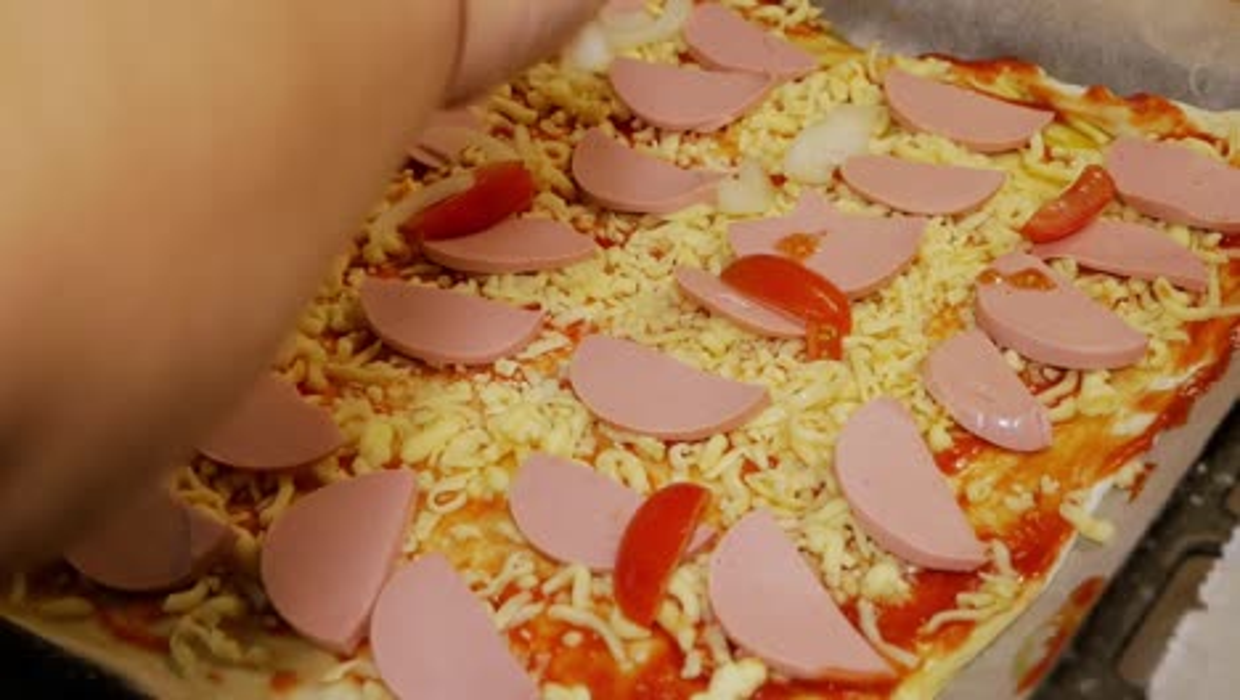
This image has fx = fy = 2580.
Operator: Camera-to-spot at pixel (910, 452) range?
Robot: 71.5 cm.
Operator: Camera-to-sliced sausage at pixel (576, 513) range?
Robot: 70.2 cm.
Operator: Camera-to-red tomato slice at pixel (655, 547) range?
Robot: 68.6 cm.
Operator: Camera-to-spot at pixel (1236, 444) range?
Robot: 67.4 cm.
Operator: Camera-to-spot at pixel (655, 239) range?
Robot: 80.2 cm.
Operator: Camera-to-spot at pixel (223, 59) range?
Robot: 47.3 cm.
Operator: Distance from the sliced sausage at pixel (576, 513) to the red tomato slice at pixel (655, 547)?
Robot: 2.8 cm.
